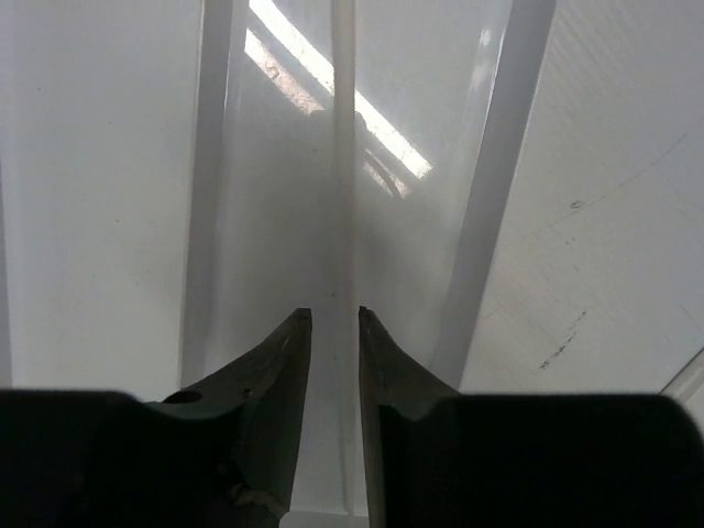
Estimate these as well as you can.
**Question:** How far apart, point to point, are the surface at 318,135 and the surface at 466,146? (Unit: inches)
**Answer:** That's roughly 2.3 inches.

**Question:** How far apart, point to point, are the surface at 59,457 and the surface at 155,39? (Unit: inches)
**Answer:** That's roughly 6.2 inches.

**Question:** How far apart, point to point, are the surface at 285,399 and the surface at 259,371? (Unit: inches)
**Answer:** That's roughly 0.9 inches.

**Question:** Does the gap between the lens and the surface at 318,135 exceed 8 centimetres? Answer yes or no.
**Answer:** yes

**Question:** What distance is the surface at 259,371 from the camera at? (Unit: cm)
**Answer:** It's 9.2 centimetres away.

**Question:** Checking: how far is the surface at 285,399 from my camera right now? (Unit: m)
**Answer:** Roughly 0.110 metres from the viewpoint.

